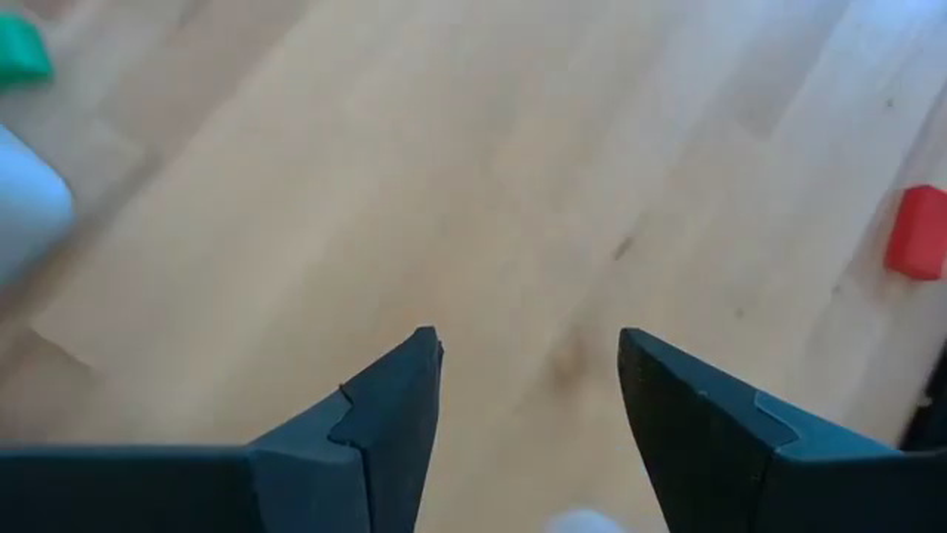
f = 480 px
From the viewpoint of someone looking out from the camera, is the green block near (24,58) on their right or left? left
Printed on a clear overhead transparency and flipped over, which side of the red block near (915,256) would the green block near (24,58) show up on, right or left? right
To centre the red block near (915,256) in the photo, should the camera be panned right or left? right
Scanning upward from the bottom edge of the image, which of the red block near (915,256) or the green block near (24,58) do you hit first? the red block
